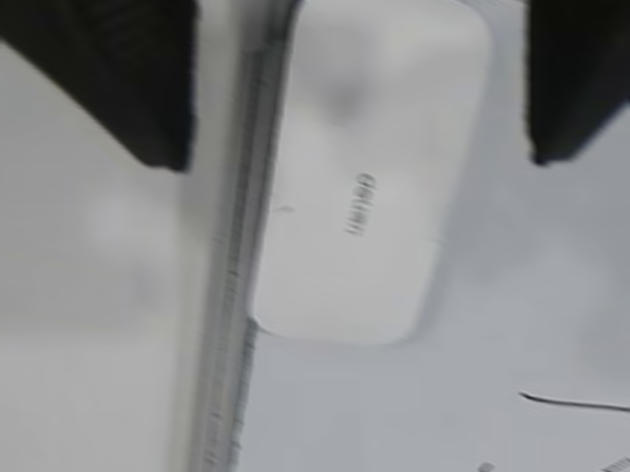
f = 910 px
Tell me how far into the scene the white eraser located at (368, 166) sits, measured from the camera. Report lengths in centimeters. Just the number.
29.5
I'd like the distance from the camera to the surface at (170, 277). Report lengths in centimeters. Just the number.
36.6
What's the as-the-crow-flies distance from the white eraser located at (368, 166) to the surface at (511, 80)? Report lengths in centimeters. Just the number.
6.3
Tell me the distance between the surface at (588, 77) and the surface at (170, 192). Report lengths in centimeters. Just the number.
26.8
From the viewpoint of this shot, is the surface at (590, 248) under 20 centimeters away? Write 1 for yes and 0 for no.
0
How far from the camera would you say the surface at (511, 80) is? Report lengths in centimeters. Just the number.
31.7
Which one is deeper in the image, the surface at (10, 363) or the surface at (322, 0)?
surface at (10, 363)
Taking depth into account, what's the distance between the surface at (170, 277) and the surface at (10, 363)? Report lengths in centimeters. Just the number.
8.1
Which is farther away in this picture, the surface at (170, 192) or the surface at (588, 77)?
surface at (170, 192)
